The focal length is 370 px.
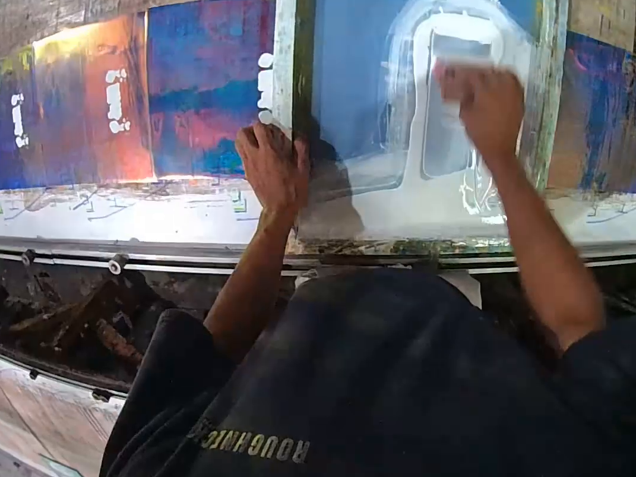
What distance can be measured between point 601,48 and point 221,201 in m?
0.761

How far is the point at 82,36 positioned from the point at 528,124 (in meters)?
0.817

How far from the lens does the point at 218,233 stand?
2.134 feet

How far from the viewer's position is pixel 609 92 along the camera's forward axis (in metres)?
0.492

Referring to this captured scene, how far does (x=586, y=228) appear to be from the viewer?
610mm

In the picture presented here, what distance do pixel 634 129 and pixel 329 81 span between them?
61.9cm

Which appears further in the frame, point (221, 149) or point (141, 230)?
point (141, 230)

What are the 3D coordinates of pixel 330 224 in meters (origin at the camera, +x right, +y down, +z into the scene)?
(0.022, -0.024, 0.619)

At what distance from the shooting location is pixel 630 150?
0.526m

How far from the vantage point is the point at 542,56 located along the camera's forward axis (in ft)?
1.509

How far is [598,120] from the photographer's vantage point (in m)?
0.524

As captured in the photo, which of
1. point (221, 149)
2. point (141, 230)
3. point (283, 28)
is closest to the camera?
point (283, 28)

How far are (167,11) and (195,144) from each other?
236 millimetres

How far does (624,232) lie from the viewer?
60.9cm

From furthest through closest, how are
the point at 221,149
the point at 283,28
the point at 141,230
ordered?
the point at 141,230, the point at 221,149, the point at 283,28

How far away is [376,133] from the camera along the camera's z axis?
55.7 centimetres

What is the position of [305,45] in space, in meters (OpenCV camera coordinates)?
(-0.027, -0.284, 0.490)

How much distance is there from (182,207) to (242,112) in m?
0.203

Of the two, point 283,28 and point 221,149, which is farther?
point 221,149

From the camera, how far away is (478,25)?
0.461 metres

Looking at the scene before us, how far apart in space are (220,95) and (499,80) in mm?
424

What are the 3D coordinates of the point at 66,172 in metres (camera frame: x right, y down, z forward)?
(-0.516, -0.118, 0.601)
